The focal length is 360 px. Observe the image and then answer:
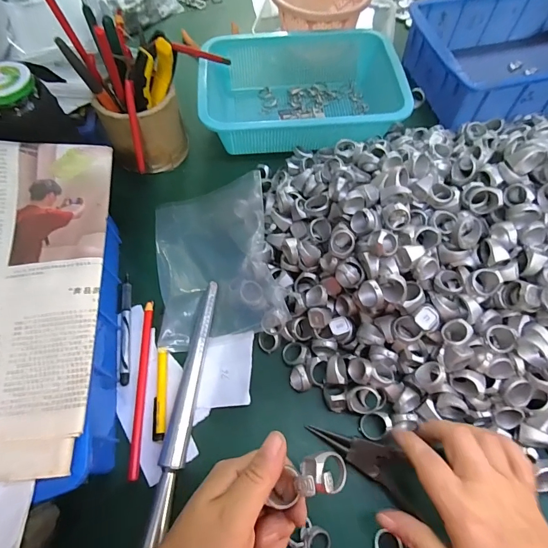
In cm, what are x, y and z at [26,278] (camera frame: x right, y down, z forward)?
(-20.4, 0.4, 29.9)

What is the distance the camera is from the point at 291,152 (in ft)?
1.57

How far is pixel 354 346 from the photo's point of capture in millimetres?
358

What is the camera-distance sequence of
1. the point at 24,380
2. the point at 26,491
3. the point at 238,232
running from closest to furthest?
the point at 26,491 → the point at 24,380 → the point at 238,232

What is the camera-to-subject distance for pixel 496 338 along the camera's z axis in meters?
0.33

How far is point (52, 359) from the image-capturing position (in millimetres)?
269

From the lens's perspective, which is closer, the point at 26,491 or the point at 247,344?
the point at 26,491

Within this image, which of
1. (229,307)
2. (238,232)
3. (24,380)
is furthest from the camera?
(238,232)

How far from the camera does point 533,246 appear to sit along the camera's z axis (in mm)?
331

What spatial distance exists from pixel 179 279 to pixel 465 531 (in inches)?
12.80

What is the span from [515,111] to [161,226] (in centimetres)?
50.5

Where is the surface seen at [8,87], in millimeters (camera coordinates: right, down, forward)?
(-232, -163, 317)

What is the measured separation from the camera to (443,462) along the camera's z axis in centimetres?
25.7

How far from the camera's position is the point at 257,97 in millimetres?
555

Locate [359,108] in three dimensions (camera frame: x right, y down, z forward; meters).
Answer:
(0.127, -0.245, 0.536)

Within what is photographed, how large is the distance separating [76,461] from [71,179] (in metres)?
0.24

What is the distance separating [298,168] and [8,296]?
1.044 feet

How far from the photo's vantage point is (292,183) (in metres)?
0.42

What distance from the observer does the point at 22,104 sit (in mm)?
334

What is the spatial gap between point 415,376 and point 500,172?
211 millimetres

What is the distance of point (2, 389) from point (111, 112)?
0.30 meters
